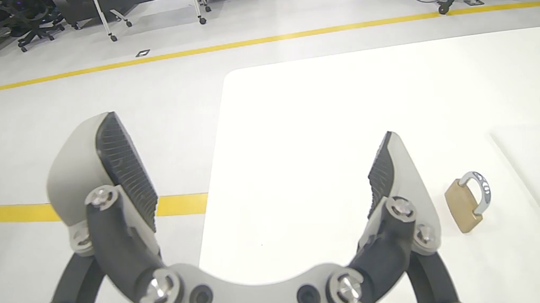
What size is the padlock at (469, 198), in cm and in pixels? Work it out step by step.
Physical size ≈ 4.1 cm
Edge pixels: (457, 179), (482, 219)
Size in the image = sqrt((482 - 457)^2 + (219 - 179)^2) = 47 px
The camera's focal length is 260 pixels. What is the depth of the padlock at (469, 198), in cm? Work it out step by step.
Distance from the camera = focal length * physical size / size in the image = 260 * 4.1 / 47 = 22.7 cm
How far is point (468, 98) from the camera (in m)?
0.365
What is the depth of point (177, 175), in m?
1.265
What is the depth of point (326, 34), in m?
2.032
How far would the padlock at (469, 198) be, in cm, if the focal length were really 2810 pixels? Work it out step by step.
Distance from the camera = focal length * physical size / size in the image = 2810 * 4.1 / 47 = 245.1 cm
